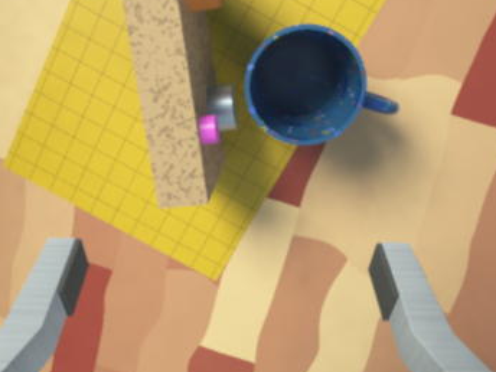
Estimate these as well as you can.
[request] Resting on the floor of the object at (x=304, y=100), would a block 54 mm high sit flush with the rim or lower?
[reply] Yep
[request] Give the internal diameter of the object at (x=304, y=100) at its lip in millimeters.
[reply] 74
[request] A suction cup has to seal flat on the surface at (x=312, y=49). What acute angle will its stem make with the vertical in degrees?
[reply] 0
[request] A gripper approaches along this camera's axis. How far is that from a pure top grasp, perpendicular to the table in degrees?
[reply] 19
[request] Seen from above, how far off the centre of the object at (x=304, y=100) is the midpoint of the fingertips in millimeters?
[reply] 52
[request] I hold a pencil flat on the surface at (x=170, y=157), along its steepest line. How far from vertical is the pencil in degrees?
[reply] 90
